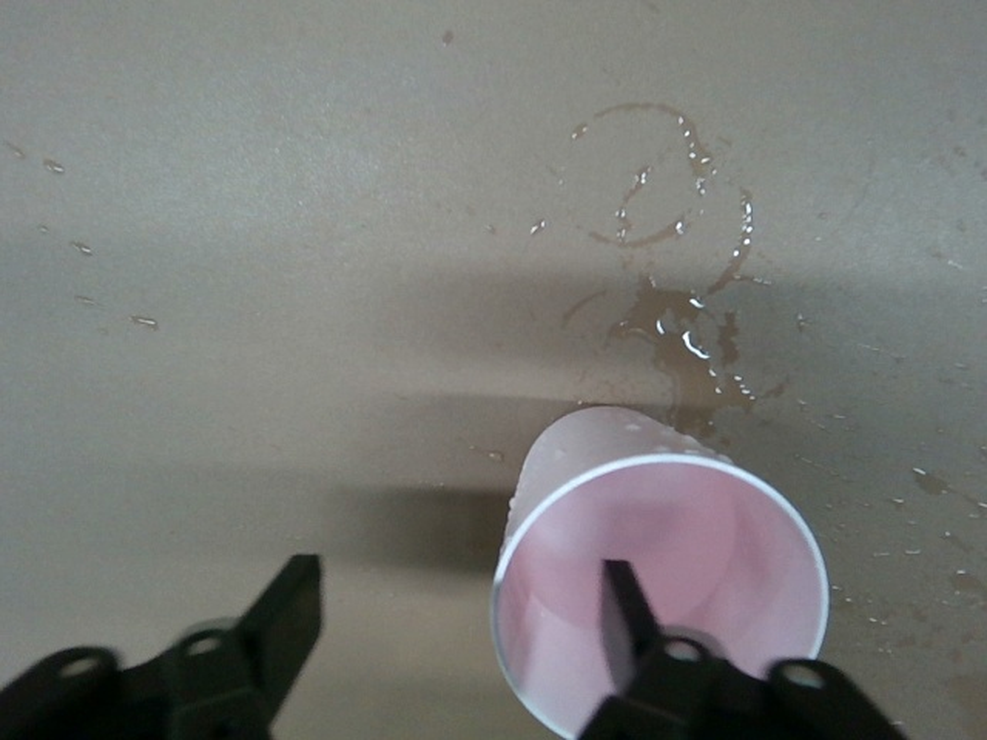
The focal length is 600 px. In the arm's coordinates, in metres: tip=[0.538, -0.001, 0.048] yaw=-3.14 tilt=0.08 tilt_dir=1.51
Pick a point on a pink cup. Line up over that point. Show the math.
Pink cup: at (614, 486)
Spot straight below the gripper: (471, 520)
Offset right in the picture ≈ 0.052 m
Offset up in the picture ≈ 0.013 m
Picture right, in the arm's axes = (cos(yaw), sin(yaw)) = (cos(-3.14), sin(-3.14)) = (-1.000, -0.002)
Picture up, in the arm's axes = (-sin(yaw), cos(yaw)) = (0.002, -1.000)
Move = offset right · picture right + offset up · picture up = 0.052 · (-1.000, -0.002) + 0.013 · (0.002, -1.000) = (-0.052, -0.013) m
Target = tip + move = (0.538, -0.001) + (-0.052, -0.013) = (0.486, -0.014) m
Length of the move = √((-0.052)² + (-0.013)²) = 0.054 m
Lined up before moving (within 0.02 m)? 0.054 ≥ 0.02, so no
